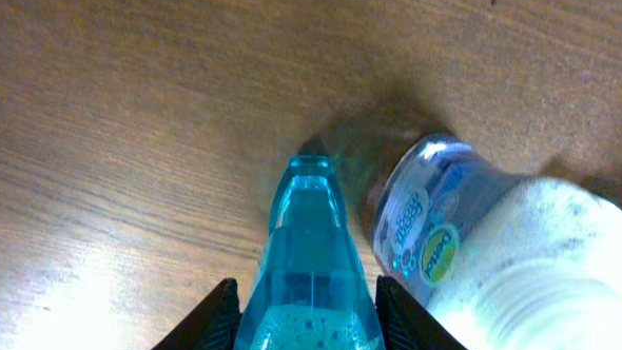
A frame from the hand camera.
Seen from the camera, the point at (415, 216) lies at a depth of 15.1cm.
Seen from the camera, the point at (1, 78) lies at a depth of 18.5cm.
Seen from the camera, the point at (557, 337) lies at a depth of 8.2cm.
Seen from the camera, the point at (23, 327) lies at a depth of 22.5cm.
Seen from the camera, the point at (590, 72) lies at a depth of 18.9cm.
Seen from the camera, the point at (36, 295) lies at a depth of 21.9cm.
